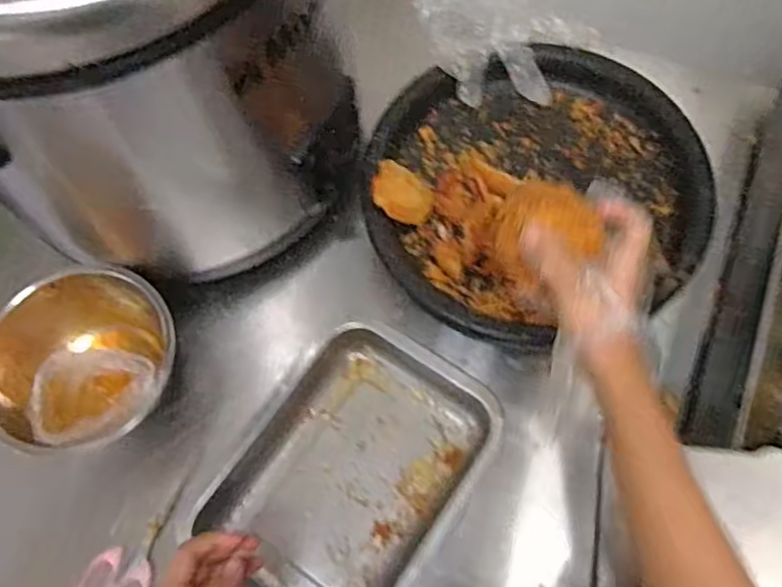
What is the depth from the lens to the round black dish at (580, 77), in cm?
63.1
